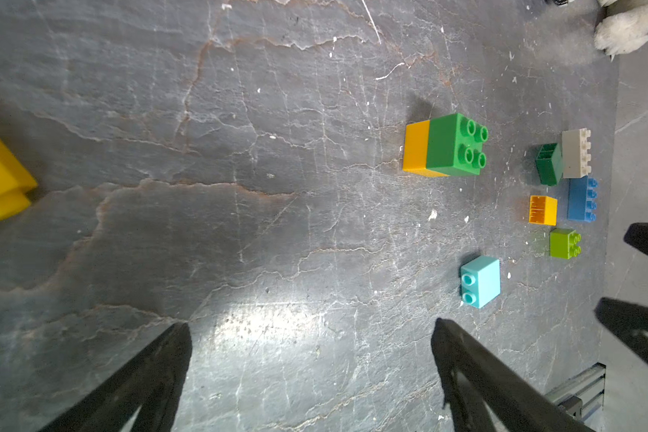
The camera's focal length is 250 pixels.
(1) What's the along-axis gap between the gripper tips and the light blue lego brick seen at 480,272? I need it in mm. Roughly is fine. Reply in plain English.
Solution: Looks like 105 millimetres.
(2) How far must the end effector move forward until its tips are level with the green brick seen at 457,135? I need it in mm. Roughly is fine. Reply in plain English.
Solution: About 90 millimetres, forward only.
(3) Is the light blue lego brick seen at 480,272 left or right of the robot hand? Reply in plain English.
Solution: Hmm, right.
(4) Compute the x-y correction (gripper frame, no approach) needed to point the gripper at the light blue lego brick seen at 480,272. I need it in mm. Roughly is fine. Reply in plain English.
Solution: Go 145 millimetres to the right and 66 millimetres down.
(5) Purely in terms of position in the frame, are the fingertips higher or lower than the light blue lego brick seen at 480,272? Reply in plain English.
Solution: In the frame, the fingertips appear lower than the light blue lego brick seen at 480,272.
